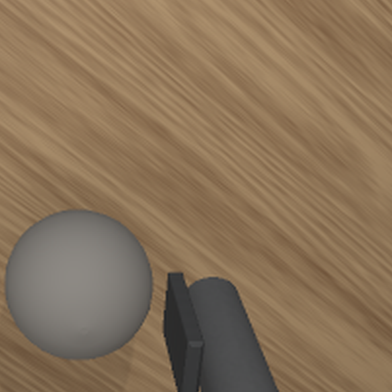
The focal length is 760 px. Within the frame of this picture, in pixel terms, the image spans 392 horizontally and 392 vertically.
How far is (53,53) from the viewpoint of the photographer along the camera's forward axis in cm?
25.5

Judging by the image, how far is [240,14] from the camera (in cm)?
26.3

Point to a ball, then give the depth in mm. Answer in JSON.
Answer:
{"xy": [78, 285], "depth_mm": 245}

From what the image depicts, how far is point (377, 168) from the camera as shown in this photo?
0.995 feet

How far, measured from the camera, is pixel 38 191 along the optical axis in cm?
27.9

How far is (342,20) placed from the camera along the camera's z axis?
0.892 ft

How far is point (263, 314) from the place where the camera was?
0.33 metres
